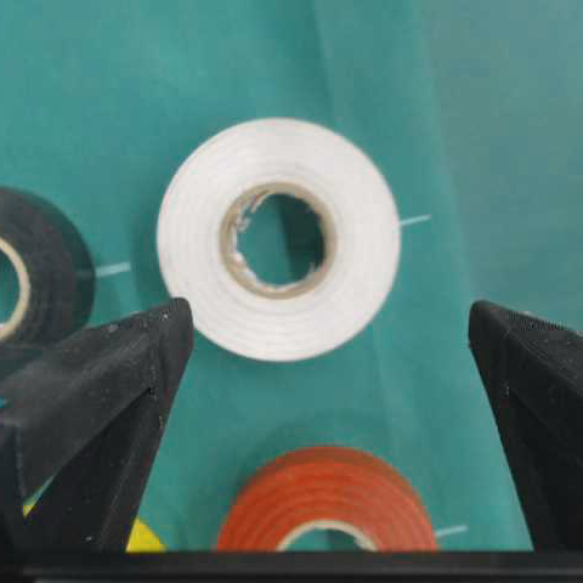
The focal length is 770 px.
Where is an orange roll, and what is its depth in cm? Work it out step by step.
Position in the image: (328, 511)
Edges: (236, 499), (419, 499)
Size in the image = 419 − 236 = 183 px
True size ≈ 6.1 cm
Depth = focal length × true size / size in the image = 770 × 6.1 / 183 = 25.7 cm
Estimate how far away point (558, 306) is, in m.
0.28
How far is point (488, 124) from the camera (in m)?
0.27
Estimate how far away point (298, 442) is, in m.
0.27
